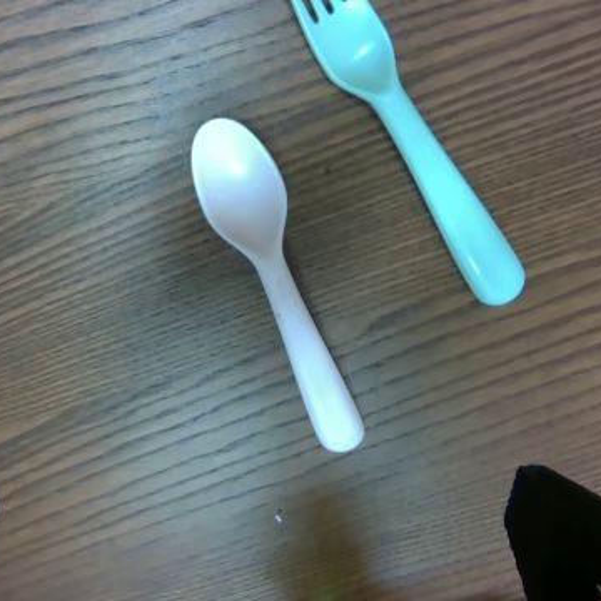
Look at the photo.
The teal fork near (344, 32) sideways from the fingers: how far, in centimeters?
3.5 centimeters right.
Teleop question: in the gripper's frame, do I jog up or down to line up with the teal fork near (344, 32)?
Up.
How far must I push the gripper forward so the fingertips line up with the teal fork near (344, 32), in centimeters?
14.0 centimeters.
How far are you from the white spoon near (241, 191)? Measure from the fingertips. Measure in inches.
5.2 inches.
